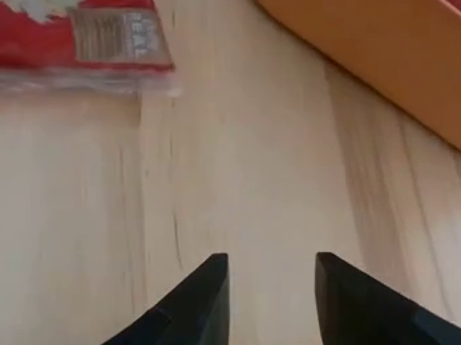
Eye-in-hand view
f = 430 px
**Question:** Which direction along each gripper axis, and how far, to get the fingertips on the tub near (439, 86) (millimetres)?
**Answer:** right by 96, up by 29, forward by 139

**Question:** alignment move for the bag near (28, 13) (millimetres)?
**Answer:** left by 103, up by 64

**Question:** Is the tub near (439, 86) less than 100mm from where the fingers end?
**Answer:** no

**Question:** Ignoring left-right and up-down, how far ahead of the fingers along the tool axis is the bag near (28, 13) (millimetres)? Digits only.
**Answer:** 108

